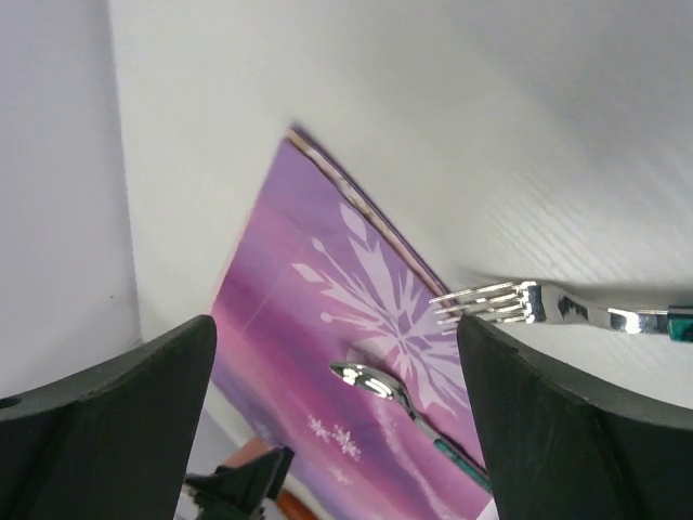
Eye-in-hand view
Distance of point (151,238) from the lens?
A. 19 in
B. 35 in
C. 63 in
A.
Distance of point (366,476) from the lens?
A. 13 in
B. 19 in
B.
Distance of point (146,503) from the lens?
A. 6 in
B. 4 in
B.
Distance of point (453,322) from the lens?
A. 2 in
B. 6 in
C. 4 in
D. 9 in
D.
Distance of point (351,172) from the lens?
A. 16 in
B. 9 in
B.
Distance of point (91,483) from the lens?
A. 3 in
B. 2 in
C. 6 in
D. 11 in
A.
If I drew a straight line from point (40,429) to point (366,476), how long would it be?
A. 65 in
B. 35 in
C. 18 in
C.
